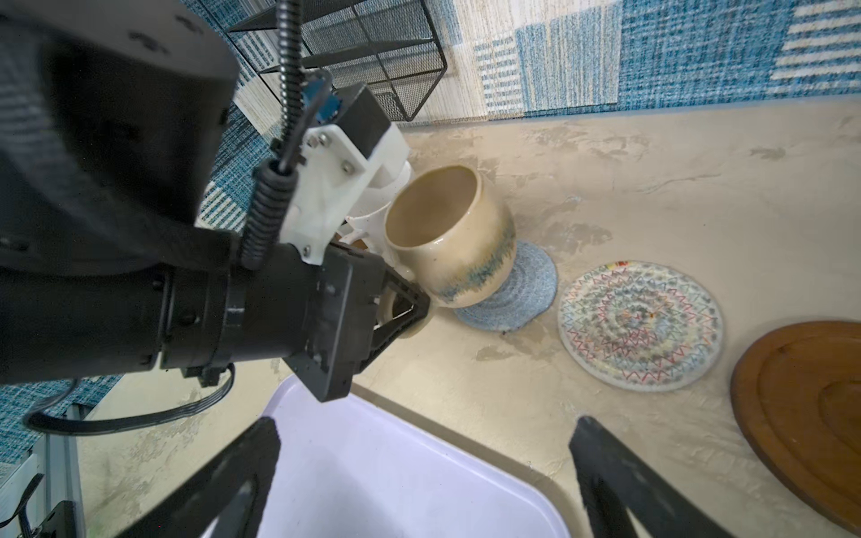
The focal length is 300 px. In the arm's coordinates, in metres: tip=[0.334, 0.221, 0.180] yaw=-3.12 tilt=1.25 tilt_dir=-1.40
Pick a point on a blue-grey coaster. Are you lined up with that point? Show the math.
Blue-grey coaster: pixel (524, 296)
Where the gripper would land, going straight down: (518, 506)
Error right in the picture ≈ 0.039 m
Error up in the picture ≈ 0.148 m
Picture right, in the arm's axes = (cos(yaw), sin(yaw)) = (cos(-3.12), sin(-3.12)) = (-1.000, -0.022)
Picture up, in the arm's axes = (-sin(yaw), cos(yaw)) = (0.022, -1.000)
Move = error right × picture right + error up × picture up = 0.039 × (-1.000, -0.022) + 0.148 × (0.022, -1.000) = (-0.036, -0.149) m
Goal = tip + move = (0.334, 0.221) + (-0.036, -0.149) = (0.298, 0.072) m
Distance to move = √((-0.036)² + (-0.149)²) = 0.153 m
Lined up (within 0.02 m)? 0.153 ≥ 0.02, so no
